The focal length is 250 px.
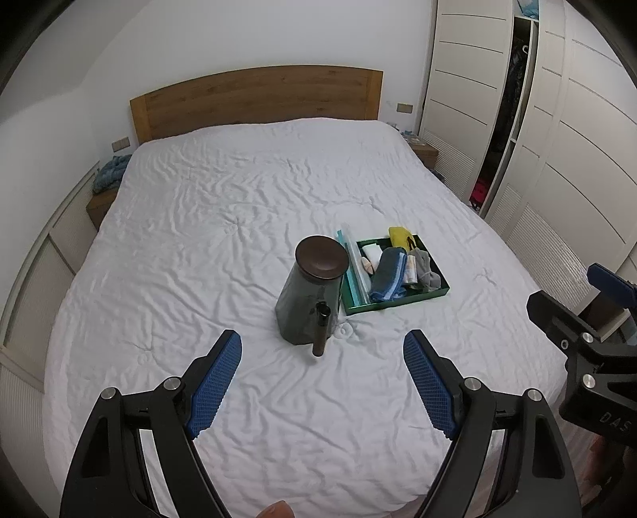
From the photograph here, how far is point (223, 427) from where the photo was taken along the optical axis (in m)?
0.333

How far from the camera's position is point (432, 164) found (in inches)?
66.17

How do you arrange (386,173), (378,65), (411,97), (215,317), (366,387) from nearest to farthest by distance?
(366,387) < (215,317) < (386,173) < (378,65) < (411,97)

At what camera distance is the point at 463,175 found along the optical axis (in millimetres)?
1479

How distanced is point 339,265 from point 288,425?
28.2 cm

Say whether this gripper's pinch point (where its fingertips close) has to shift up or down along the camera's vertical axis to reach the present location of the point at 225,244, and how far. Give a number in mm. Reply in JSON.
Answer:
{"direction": "up", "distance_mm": 97}

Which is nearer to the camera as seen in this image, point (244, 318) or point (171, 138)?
point (244, 318)

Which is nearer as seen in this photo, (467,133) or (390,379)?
(390,379)

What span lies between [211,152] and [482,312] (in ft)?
4.028

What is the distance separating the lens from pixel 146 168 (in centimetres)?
89.4

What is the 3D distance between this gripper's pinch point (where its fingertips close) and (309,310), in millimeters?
250

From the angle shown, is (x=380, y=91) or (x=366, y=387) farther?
(x=380, y=91)

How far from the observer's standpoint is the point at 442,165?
164.1cm

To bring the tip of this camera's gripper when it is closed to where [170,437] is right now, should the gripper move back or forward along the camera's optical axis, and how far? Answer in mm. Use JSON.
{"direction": "back", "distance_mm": 81}

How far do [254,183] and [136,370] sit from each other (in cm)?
73.1

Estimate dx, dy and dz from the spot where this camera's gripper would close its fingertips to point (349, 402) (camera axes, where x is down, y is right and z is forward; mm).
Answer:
(203, 54, 249)

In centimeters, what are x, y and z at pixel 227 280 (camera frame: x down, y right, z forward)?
(3.0, -21.6, 54.6)

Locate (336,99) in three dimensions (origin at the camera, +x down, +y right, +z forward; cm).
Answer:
(-114.4, 11.8, 137.3)

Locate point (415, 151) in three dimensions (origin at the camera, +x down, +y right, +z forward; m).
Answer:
(-0.863, 0.718, 1.575)

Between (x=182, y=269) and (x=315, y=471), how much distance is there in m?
0.545

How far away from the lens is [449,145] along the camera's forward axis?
149.9 cm

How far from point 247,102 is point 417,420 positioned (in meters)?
1.698

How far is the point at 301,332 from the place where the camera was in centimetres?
42.4

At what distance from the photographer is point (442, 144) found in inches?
61.60

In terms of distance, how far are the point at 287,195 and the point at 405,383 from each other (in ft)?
2.192

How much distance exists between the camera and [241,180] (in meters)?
0.868

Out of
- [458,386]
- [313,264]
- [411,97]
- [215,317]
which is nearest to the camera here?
[458,386]
